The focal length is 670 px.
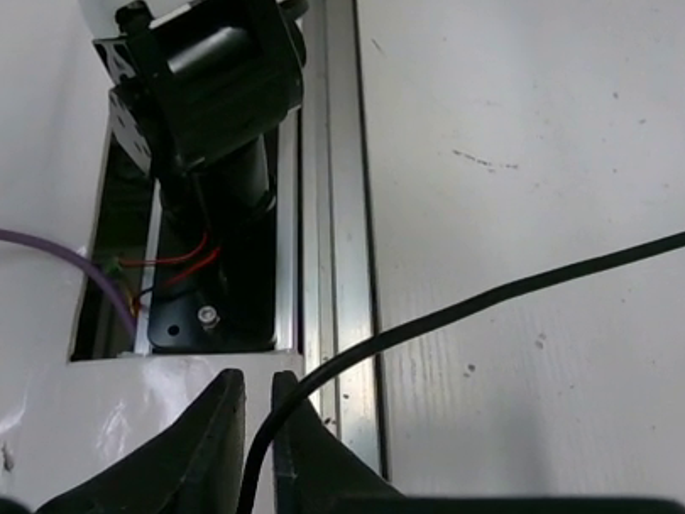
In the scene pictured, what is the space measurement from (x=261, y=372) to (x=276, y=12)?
0.562ft

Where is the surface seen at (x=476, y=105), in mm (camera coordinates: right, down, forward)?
(86, -98, 447)

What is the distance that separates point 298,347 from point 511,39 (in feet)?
0.892

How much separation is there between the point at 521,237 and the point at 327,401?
148 millimetres

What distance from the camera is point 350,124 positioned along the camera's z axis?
0.448m

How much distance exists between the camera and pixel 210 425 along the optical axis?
0.342ft

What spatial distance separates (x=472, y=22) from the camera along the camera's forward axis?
0.490 m

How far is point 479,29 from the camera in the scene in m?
0.486

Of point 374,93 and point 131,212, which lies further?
point 374,93

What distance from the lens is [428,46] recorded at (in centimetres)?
47.8

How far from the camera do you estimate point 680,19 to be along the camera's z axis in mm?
488

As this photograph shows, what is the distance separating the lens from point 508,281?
0.375 m

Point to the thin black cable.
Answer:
(538, 279)

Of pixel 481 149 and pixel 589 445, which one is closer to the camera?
pixel 589 445

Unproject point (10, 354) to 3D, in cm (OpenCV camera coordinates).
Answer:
(-18.4, 5.4, 35.0)

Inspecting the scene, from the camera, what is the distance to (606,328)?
360 mm

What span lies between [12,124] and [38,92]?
0.103 feet

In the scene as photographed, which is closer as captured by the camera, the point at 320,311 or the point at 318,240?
the point at 320,311
